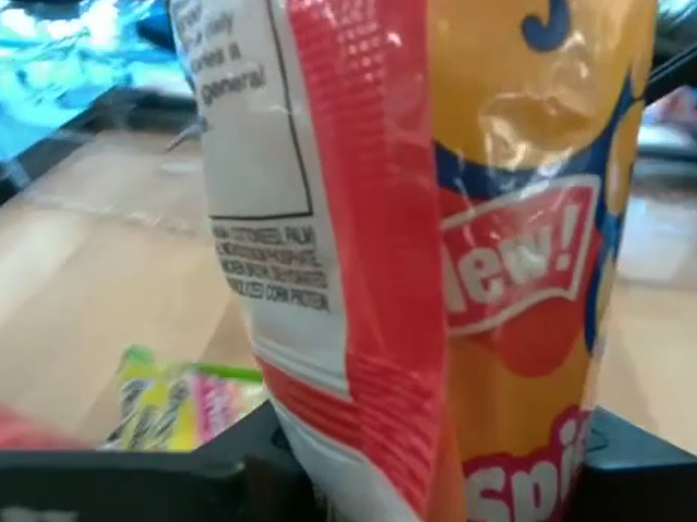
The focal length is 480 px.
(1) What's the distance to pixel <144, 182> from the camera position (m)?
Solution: approximately 0.473 m
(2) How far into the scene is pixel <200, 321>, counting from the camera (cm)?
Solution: approximately 33.8 cm
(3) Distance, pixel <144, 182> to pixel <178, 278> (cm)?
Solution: approximately 15.0 cm
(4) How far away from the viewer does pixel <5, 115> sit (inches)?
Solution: approximately 16.5 in
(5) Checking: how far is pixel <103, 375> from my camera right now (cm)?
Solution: approximately 30.1 cm
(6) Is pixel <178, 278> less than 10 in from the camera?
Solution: no
